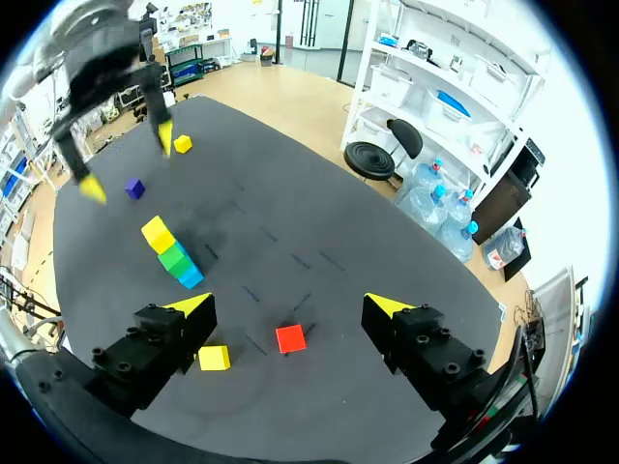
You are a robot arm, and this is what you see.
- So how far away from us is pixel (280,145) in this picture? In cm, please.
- 44 cm.
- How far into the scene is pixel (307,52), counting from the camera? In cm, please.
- 262 cm.
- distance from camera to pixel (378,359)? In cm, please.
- 22 cm.
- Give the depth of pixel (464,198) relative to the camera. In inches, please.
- 34 in.
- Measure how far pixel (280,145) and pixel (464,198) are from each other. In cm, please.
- 109 cm.
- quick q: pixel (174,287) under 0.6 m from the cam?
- Yes.
